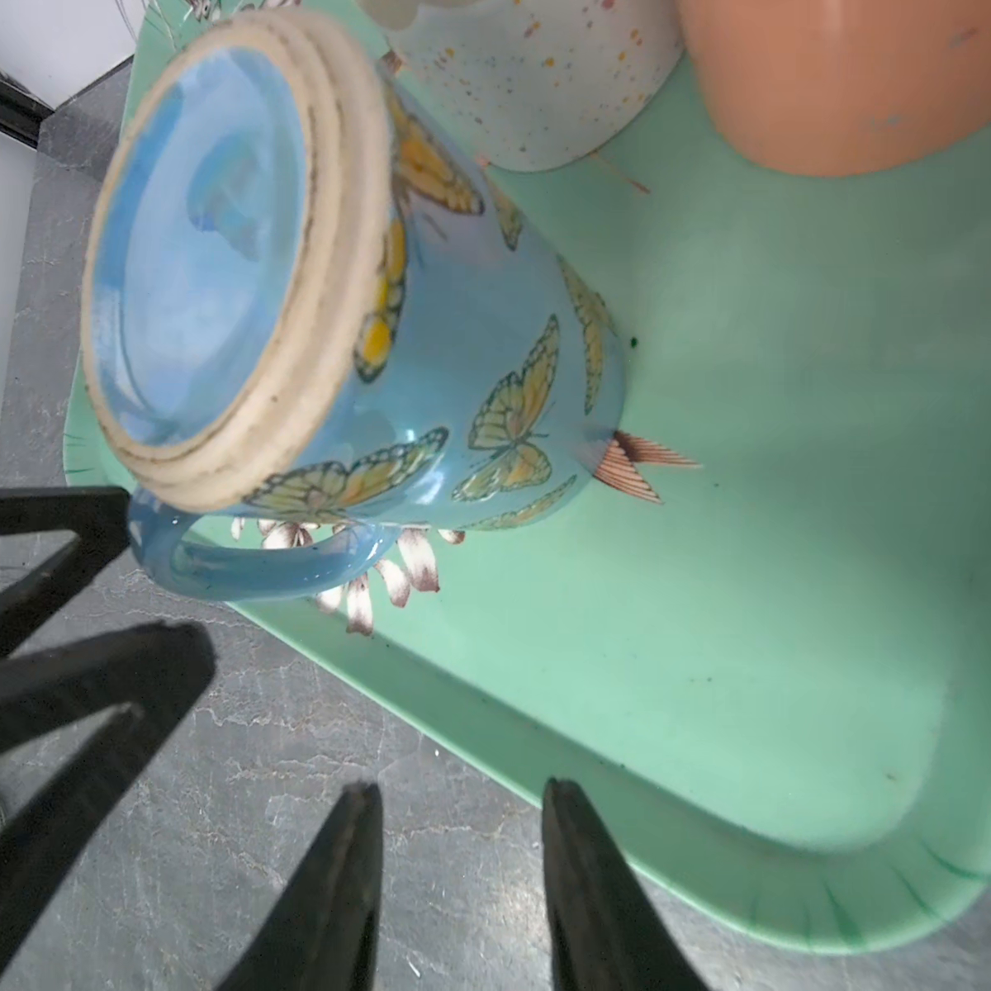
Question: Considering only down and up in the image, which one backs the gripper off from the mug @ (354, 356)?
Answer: Down.

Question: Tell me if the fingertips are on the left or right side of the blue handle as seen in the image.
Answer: Right.

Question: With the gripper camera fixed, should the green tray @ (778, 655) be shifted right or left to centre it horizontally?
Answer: Left.

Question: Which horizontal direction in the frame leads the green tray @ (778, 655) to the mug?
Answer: Left.

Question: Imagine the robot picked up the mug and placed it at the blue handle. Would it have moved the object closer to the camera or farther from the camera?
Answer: Farther.

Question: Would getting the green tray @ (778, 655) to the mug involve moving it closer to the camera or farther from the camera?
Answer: Closer.

